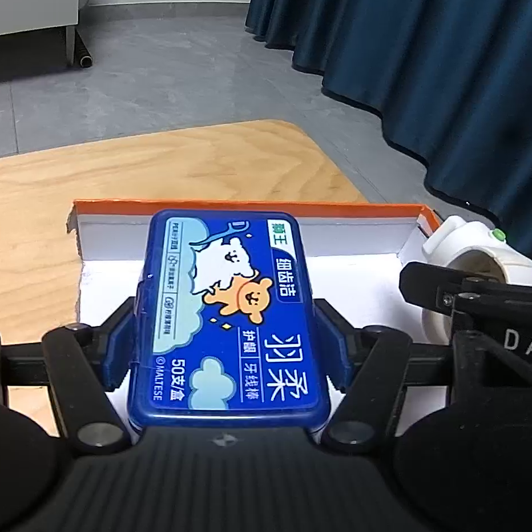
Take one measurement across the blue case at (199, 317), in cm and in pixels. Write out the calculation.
Physical size: about 5.5 cm
Opposite edges: (134, 319), (313, 316)
Size in pixels = sqrt((313 - 134)^2 + (319 - 316)^2) = 179 px
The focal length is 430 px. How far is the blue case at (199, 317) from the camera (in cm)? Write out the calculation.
Distance from the camera = focal length * physical size / size in pixels = 430 * 5.5 / 179 = 13.2 cm
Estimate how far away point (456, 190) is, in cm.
99.1
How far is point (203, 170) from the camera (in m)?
0.334
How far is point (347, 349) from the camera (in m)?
0.104
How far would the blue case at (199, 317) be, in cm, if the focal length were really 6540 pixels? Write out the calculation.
Distance from the camera = focal length * physical size / size in pixels = 6540 * 5.5 / 179 = 200.9 cm
